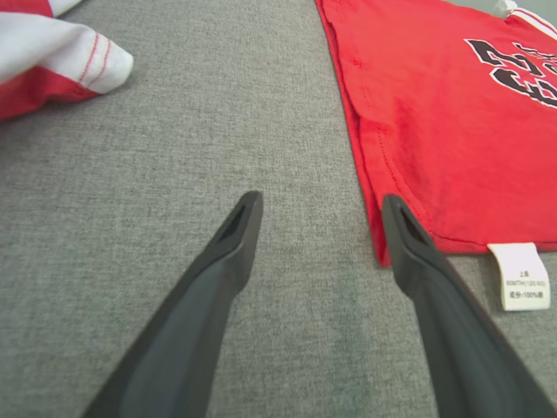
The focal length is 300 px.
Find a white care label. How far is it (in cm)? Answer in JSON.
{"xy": [523, 272], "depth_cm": 12.8}
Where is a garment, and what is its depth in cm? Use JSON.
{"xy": [509, 131], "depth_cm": 19.7}
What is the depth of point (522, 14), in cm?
34.7
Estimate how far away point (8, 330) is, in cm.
8.5
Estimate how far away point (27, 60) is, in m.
0.103
